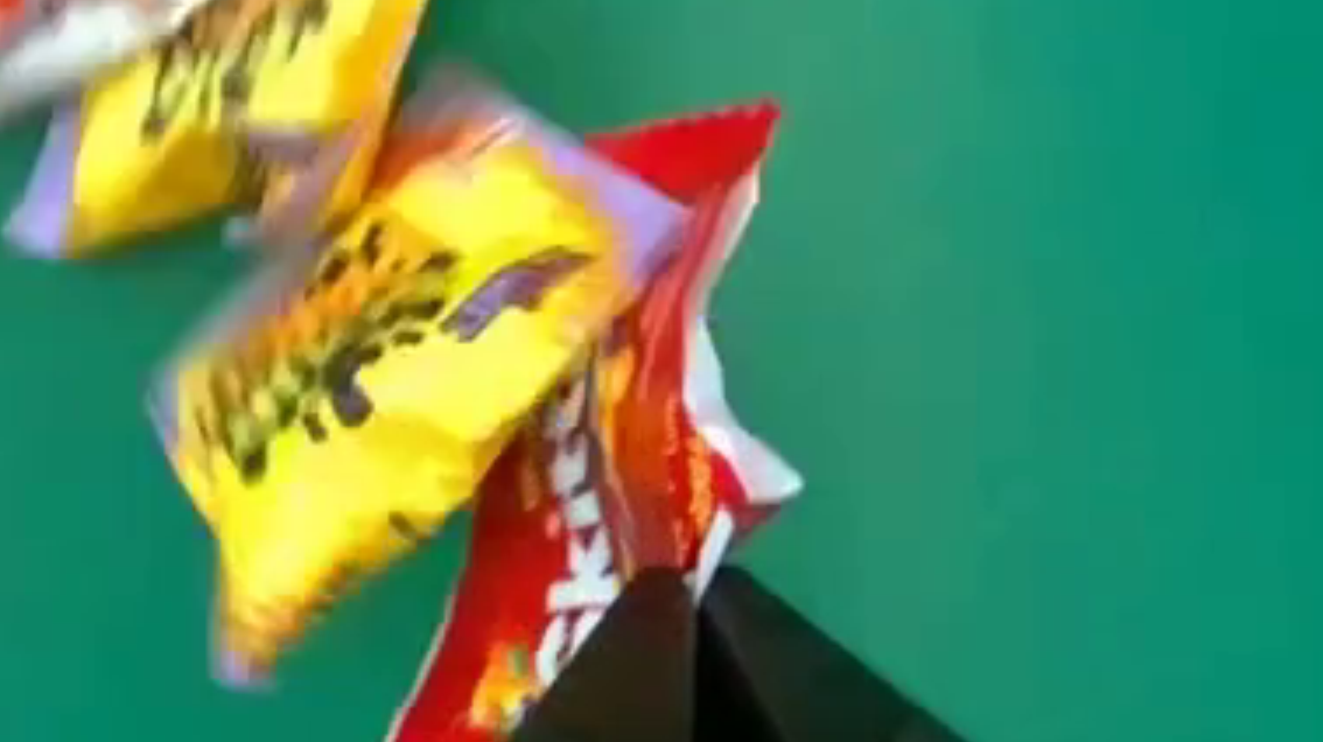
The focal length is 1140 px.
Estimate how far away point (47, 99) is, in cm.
17.8
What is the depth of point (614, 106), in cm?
18.5
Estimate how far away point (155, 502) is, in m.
0.19
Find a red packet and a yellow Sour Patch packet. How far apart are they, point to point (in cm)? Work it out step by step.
Red packet: pixel (635, 481), depth: about 11.7 cm
Yellow Sour Patch packet: pixel (348, 393), depth: about 13.7 cm
Gap in the image plane: about 3.5 cm
Depth gap = 13.7 - 11.7 = 2.0 cm
Straight-line distance = sqrt(gap in the image plane^2 + depth gap^2) = sqrt(3.5^2 + 2.0^2) = 4.0 cm
